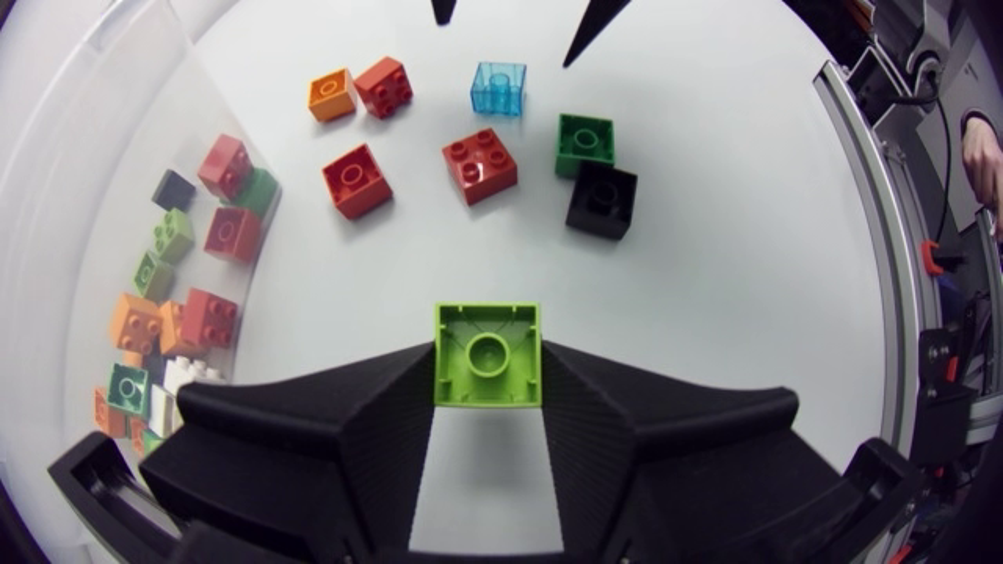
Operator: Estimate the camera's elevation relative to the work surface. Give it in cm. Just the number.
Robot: 17.5
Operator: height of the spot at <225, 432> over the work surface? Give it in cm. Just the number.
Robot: 13.8
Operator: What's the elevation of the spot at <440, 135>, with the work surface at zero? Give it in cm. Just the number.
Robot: 0.0
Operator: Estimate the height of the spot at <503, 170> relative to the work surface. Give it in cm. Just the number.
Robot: 1.8
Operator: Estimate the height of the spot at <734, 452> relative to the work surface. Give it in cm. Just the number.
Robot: 13.2
